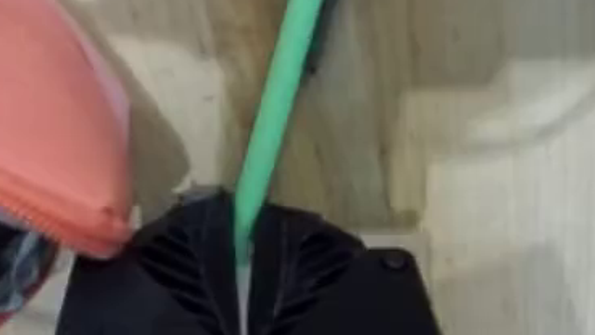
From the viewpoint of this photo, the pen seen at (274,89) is 190 mm away.
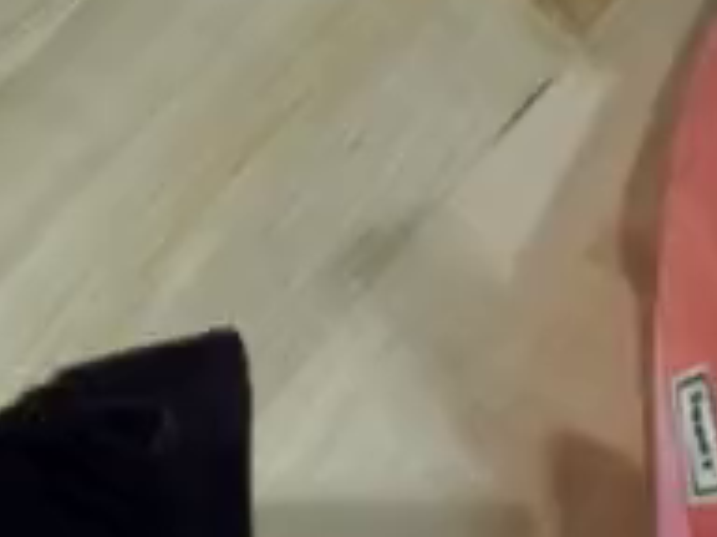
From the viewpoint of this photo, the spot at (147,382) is 176 mm away.
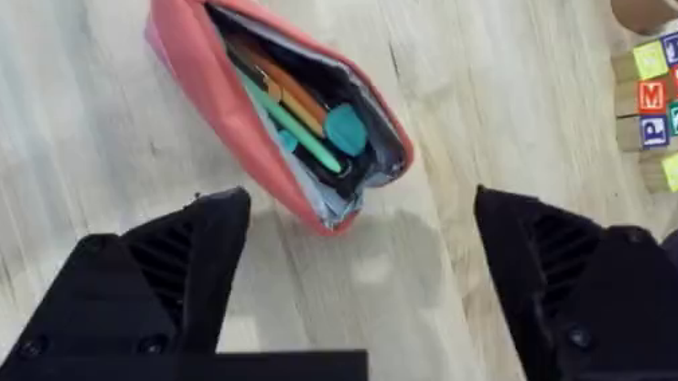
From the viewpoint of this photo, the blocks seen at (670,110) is 429 mm away.
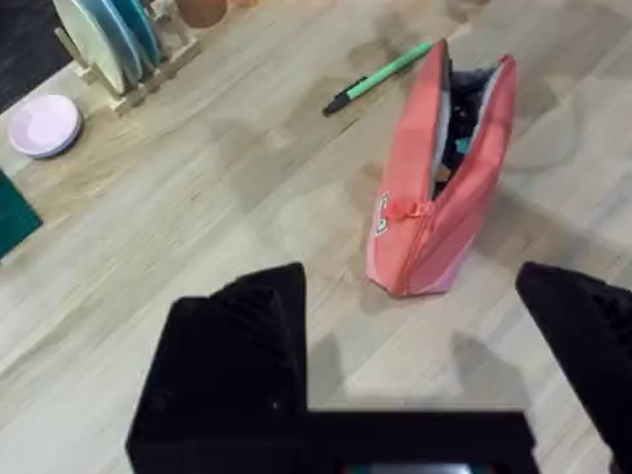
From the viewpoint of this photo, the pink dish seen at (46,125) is 534 mm away.
